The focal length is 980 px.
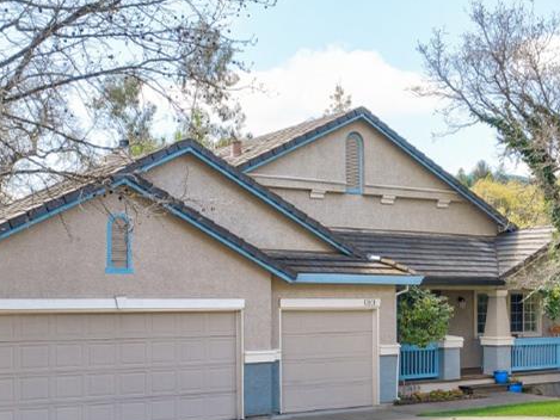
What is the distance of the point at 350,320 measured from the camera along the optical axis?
21.0 meters

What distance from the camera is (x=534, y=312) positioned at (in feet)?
91.8

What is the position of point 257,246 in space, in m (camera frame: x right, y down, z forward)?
(-0.45, 0.75, 20.65)

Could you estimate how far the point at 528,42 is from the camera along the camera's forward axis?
2531cm

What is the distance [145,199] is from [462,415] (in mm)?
7658

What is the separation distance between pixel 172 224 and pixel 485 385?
10.7 metres

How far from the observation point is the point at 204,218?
18.3 m

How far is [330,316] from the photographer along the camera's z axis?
67.7 feet

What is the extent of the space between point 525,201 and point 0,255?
39034 millimetres

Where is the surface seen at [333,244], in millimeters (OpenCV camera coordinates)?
(1219, 745, 21747)

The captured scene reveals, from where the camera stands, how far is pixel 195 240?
18335 mm

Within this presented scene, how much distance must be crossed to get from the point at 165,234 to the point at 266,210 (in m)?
3.74

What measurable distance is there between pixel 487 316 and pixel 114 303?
41.5 ft

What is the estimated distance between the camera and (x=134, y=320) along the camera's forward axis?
58.0 ft

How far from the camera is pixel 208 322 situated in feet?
61.2

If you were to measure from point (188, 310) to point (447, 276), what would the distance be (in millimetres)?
8917

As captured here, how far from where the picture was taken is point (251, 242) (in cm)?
2068

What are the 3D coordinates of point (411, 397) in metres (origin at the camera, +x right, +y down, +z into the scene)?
(3.06, 4.33, 22.62)
